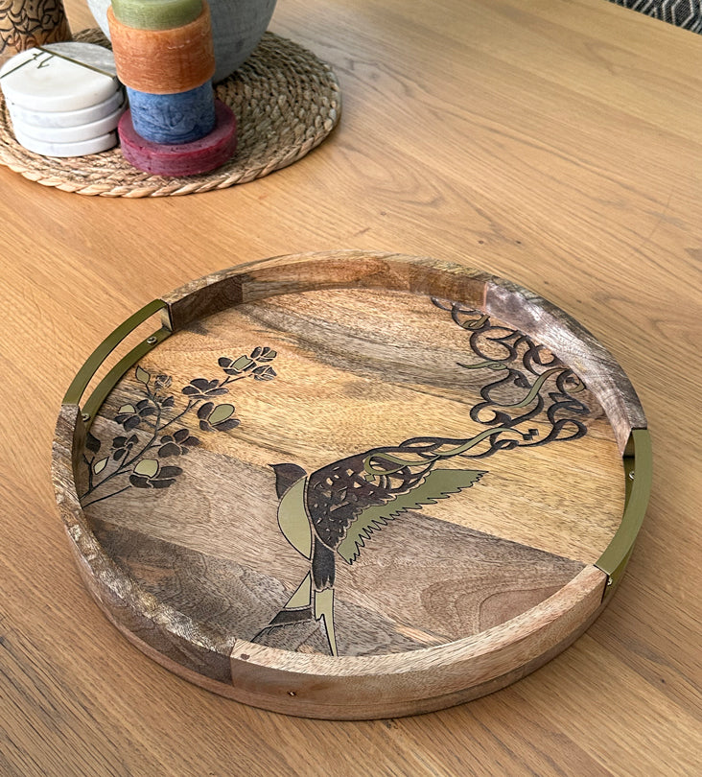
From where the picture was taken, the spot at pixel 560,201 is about 1.22m away.
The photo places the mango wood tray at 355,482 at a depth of 0.91m.
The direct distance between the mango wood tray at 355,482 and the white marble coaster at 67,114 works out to 0.50m.
